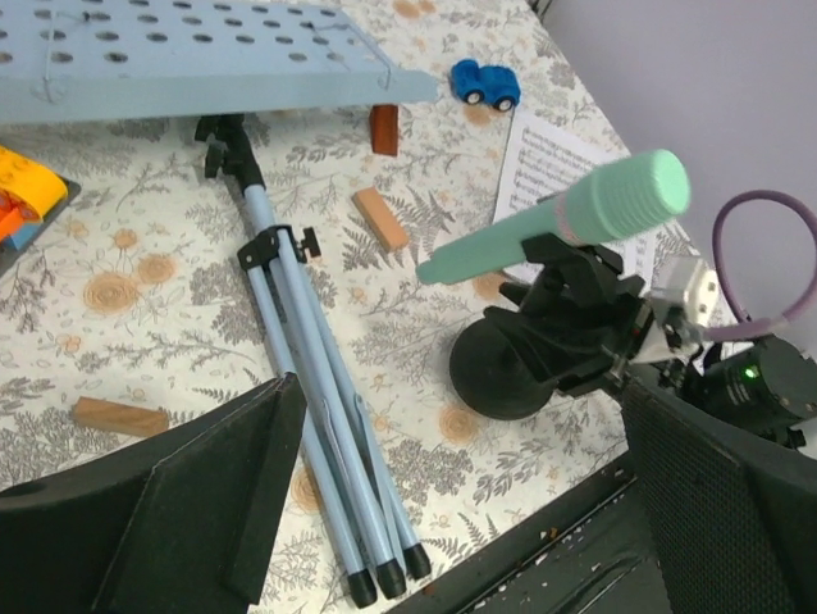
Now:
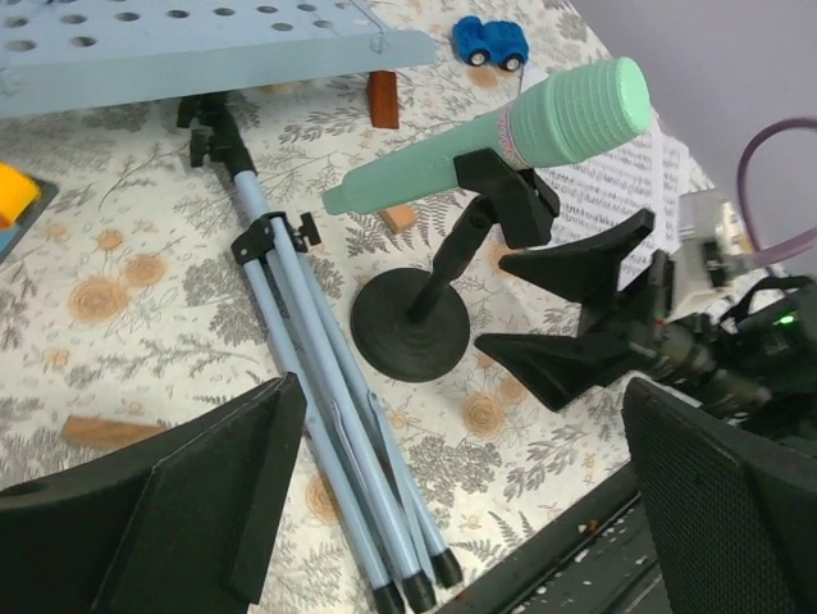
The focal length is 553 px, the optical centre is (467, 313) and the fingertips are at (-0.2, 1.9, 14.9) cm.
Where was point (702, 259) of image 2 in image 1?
[664, 320]
